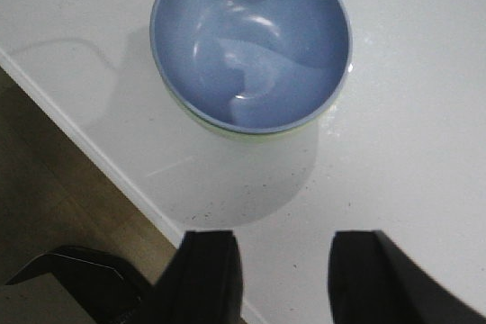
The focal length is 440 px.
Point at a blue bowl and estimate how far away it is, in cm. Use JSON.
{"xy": [252, 56], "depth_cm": 35.2}
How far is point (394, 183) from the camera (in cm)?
34.3
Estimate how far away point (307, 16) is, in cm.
33.7
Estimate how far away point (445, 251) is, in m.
0.327
